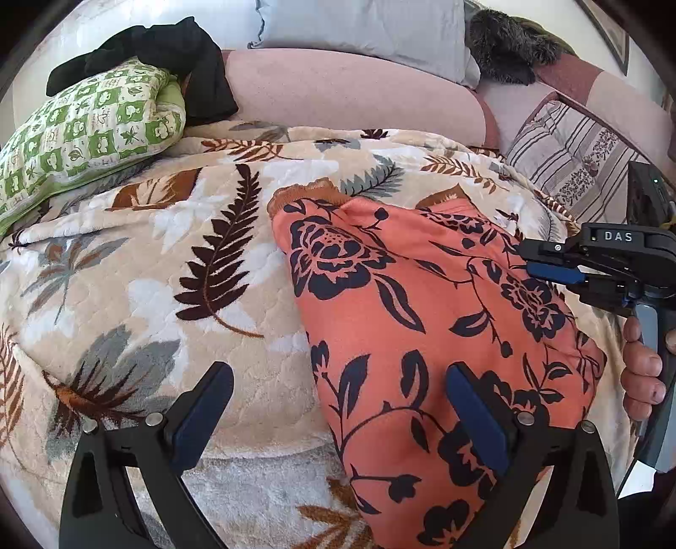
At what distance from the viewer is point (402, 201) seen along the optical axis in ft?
1.034

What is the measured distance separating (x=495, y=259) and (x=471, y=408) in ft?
0.569

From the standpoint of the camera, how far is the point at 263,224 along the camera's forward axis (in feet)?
0.809

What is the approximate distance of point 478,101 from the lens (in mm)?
493

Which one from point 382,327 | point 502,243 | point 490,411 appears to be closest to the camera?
point 490,411

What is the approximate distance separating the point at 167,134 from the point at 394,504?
1.455 feet

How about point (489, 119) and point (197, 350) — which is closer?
point (197, 350)

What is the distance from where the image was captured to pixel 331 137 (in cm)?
42.8

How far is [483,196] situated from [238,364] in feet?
1.471

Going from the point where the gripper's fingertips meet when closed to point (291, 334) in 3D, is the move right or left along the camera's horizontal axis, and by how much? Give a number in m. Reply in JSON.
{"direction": "left", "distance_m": 0.031}

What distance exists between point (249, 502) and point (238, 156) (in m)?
0.414

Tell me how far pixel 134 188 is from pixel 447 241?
372 millimetres

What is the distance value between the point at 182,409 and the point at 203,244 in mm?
183

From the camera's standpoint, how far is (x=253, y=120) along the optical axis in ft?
1.236

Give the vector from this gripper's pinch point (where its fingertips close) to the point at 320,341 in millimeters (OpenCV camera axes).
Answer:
(-8, -9, 1)

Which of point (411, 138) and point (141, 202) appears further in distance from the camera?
point (411, 138)

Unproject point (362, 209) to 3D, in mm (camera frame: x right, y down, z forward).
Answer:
(22, -68, 211)

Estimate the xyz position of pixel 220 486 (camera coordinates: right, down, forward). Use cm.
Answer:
(-6.3, 10.7, 10.1)

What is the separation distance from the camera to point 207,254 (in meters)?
0.209

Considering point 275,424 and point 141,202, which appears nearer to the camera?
point 275,424

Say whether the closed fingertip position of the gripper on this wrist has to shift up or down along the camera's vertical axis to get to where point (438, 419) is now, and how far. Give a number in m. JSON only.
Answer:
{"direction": "down", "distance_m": 0.024}

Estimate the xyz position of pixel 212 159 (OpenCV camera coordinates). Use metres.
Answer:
(-0.187, -0.198, 0.324)

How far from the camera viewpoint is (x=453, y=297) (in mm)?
148

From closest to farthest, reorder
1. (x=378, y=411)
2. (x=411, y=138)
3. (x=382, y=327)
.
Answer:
(x=378, y=411), (x=382, y=327), (x=411, y=138)

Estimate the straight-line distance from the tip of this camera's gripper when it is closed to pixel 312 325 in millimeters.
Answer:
24

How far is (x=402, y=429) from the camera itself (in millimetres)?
96

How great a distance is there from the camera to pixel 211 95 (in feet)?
1.036
